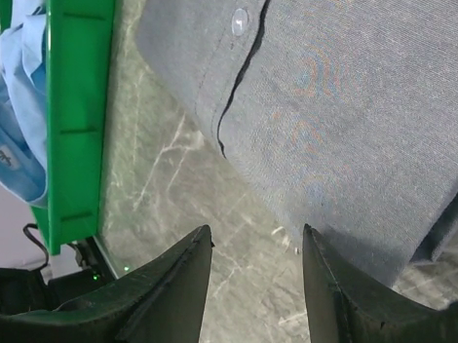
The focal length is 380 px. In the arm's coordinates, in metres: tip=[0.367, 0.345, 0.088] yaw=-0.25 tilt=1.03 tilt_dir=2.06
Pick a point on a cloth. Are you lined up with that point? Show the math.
Cloth: pixel (381, 83)
Where the gripper would land if lowered straight down: (292, 225)
Error right in the picture ≈ 0.036 m
Error up in the picture ≈ 0.057 m
Picture right, in the arm's axes = (cos(yaw), sin(yaw)) = (cos(-0.25), sin(-0.25)) = (0.969, -0.247)
Picture up, in the arm's axes = (-sin(yaw), cos(yaw)) = (0.247, 0.969)
Move = error right × picture right + error up × picture up = 0.036 × (0.969, -0.247) + 0.057 × (0.247, 0.969) = (0.049, 0.046) m
New position = tip + move = (0.367, 0.345) + (0.049, 0.046) = (0.416, 0.391) m
Distance to move = √(0.049² + 0.046²) = 0.067 m
Lined up (within 0.02 m)? 0.067 ≥ 0.02, so no
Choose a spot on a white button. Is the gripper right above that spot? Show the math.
White button: pixel (240, 17)
Where the gripper would land if lowered straight down: (292, 225)
Error right in the picture ≈ -0.034 m
Error up in the picture ≈ 0.089 m
Picture right, in the arm's axes = (cos(yaw), sin(yaw)) = (cos(-0.25), sin(-0.25)) = (0.969, -0.247)
Picture up, in the arm's axes = (-sin(yaw), cos(yaw)) = (0.247, 0.969)
Move = error right × picture right + error up × picture up = -0.034 × (0.969, -0.247) + 0.089 × (0.247, 0.969) = (-0.011, 0.095) m
New position = tip + move = (0.367, 0.345) + (-0.011, 0.095) = (0.356, 0.440) m
Distance to move = √((-0.011)² + 0.095²) = 0.096 m
Lined up (within 0.02 m)? 0.096 ≥ 0.02, so no
